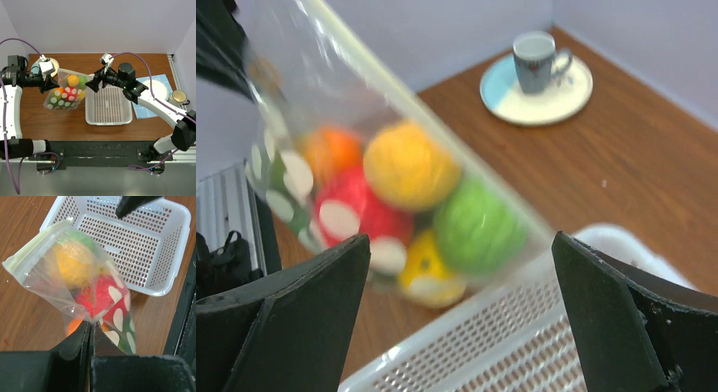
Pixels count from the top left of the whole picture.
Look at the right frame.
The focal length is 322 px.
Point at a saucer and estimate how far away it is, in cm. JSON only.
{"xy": [537, 109], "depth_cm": 58.1}
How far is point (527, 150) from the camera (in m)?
0.544
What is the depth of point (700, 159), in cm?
47.9
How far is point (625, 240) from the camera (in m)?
0.324
